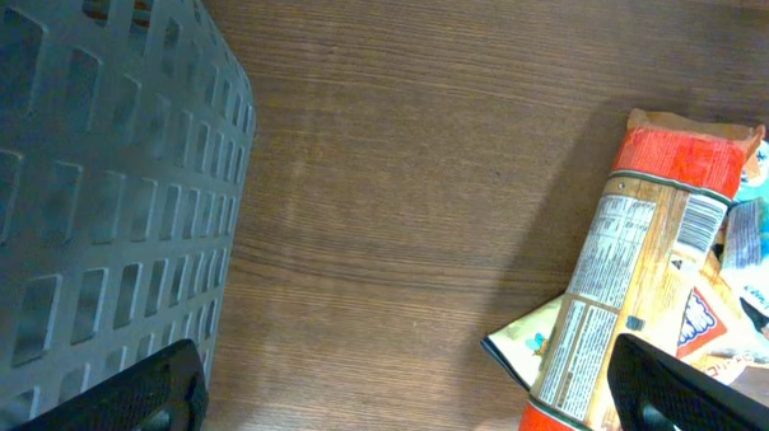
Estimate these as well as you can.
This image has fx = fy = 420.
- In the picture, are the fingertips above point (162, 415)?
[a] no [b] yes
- b
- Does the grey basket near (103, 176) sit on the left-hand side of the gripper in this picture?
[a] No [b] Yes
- b
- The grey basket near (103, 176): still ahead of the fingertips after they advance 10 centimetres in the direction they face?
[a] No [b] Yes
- a
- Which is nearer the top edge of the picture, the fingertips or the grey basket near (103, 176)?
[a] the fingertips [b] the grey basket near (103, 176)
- b
